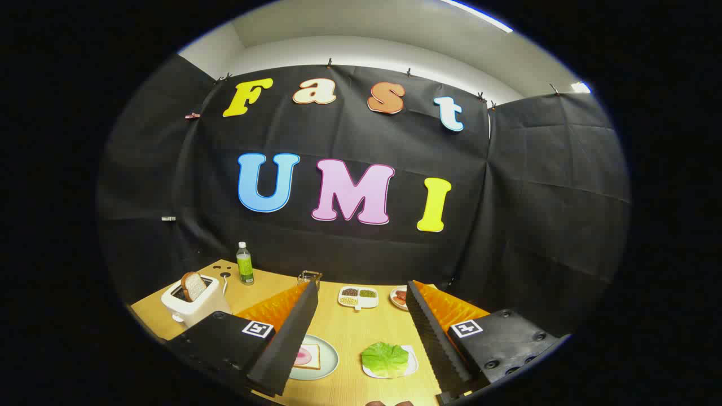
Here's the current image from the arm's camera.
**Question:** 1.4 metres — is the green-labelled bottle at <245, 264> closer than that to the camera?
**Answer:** yes

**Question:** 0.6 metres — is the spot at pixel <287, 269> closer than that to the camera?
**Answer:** no

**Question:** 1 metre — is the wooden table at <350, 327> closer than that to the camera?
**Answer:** yes

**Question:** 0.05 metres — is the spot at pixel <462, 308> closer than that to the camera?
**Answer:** no

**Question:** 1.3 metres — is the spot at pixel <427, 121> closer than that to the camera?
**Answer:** yes

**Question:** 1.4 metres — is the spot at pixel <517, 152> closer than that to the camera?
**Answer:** yes

